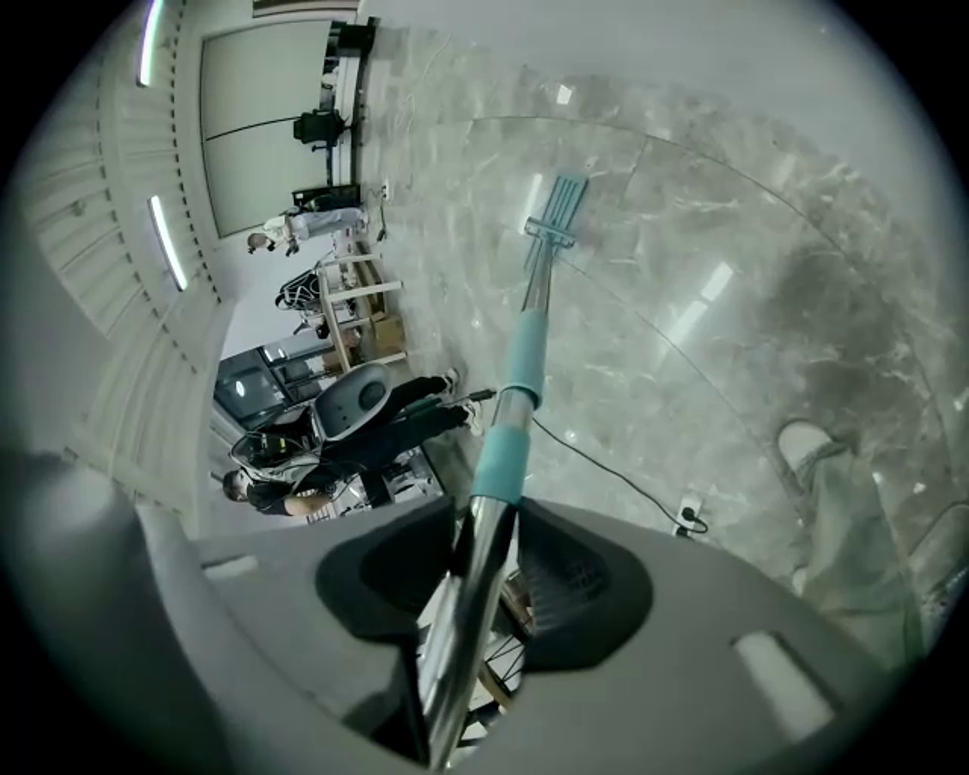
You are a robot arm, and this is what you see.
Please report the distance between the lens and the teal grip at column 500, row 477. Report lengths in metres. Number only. 0.107
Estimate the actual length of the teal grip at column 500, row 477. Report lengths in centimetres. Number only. 3.6
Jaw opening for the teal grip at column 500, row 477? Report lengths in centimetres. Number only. 2.3
